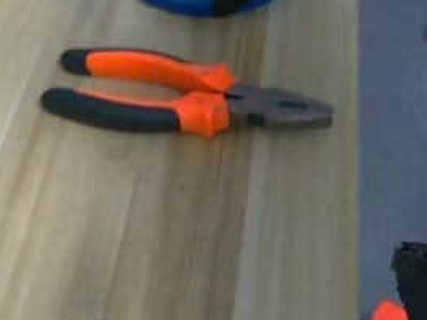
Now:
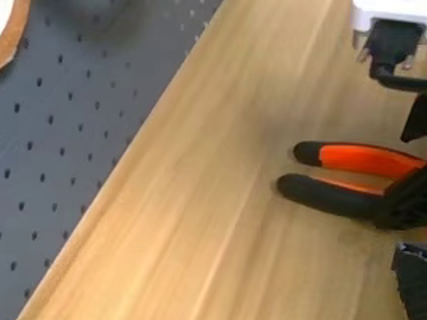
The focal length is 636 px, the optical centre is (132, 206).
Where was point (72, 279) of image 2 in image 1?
out of view
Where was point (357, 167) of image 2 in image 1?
[126, 75]
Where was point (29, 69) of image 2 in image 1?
out of view
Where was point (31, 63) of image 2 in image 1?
out of view
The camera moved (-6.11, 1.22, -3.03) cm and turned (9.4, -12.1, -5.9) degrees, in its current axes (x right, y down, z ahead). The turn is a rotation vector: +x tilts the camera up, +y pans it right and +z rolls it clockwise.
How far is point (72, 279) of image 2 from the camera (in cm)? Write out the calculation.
Same point in image 1: out of view, so can't triangulate
Depth by eye ~ 38.0 cm
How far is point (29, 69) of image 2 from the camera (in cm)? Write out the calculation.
Same point in image 1: out of view, so can't triangulate
Depth by eye ~ 34.8 cm
